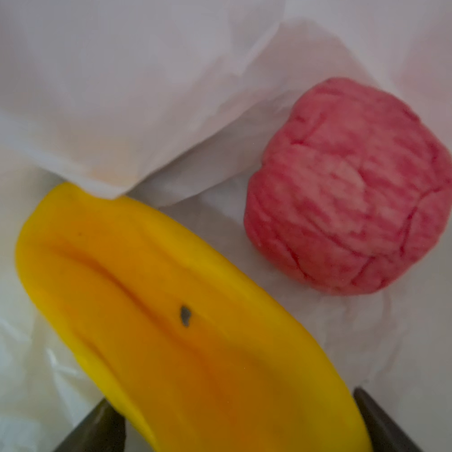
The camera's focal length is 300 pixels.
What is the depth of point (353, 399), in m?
0.084
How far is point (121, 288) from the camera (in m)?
0.090
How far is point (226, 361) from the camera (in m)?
0.080
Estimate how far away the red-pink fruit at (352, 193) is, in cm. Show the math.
Actual size: about 5.9 cm
Edge pixels: (271, 139), (432, 248)
Size in pixels = sqrt((432 - 271)^2 + (248 - 139)^2) = 194 px
Depth = focal length * actual size / size in pixels = 300 * 5.9 / 194 = 9.1 cm
